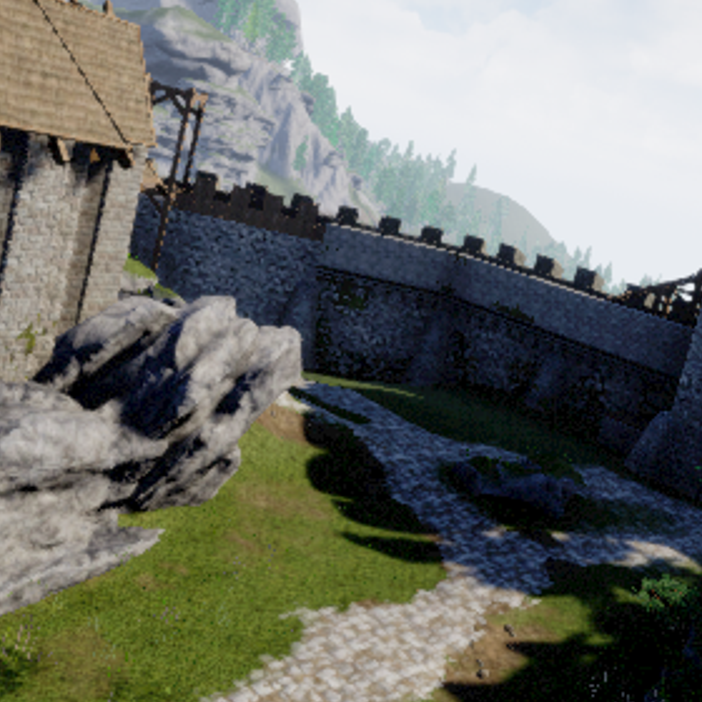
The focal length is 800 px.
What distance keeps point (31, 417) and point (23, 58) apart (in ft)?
25.3

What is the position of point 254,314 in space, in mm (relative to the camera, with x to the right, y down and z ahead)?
(-5327, -2442, 50303)

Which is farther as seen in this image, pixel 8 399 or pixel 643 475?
pixel 643 475

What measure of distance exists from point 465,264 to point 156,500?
30.2 meters

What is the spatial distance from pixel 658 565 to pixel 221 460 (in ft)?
49.9

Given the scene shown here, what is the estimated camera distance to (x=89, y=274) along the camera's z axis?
23906mm

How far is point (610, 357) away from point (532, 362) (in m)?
5.15

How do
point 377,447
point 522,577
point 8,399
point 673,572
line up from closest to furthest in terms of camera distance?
point 8,399
point 522,577
point 673,572
point 377,447

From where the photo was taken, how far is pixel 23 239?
1918cm

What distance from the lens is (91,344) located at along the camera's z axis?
20921mm

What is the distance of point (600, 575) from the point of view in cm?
2555

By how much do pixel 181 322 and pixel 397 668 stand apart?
9.92 m

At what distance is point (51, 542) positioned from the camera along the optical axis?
62.8ft

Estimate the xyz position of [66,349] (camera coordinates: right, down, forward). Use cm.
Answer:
(-655, -18, 2093)

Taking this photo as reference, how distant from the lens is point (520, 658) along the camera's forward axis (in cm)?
2098

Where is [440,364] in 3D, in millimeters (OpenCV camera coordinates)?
(5808, 692, 49376)

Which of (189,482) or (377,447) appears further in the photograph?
(377,447)

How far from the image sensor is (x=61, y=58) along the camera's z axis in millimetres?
19028

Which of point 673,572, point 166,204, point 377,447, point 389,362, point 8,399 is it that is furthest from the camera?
point 389,362

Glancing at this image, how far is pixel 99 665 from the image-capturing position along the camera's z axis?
17723mm

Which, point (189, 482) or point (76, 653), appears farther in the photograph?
point (189, 482)

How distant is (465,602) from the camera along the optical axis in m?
22.9

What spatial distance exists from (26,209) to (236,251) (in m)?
30.5
